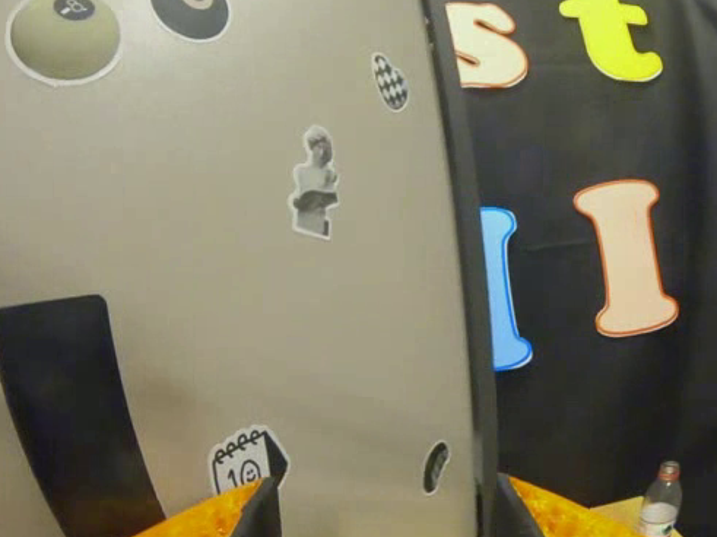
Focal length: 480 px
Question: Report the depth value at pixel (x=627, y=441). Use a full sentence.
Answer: From the lens, pixel (x=627, y=441) is about 0.685 m away.

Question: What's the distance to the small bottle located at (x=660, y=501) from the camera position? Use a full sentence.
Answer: The z-distance from the camera to the small bottle located at (x=660, y=501) is 0.453 m.

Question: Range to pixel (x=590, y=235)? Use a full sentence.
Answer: From the lens, pixel (x=590, y=235) is about 0.693 m away.

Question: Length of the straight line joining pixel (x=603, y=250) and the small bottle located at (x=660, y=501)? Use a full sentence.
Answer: The estimated distance from the small bottle located at (x=660, y=501) to pixel (x=603, y=250) is 0.445 m.

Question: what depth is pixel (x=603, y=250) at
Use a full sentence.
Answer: From the look of it, pixel (x=603, y=250) is 0.690 m from the camera.

